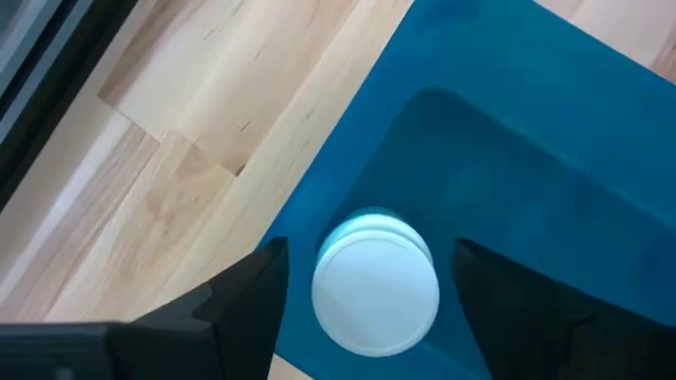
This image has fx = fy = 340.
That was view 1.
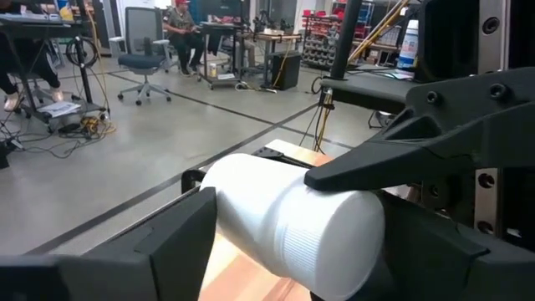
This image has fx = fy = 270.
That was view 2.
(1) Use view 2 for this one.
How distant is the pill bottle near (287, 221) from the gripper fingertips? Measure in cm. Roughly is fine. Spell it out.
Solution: Three centimetres.
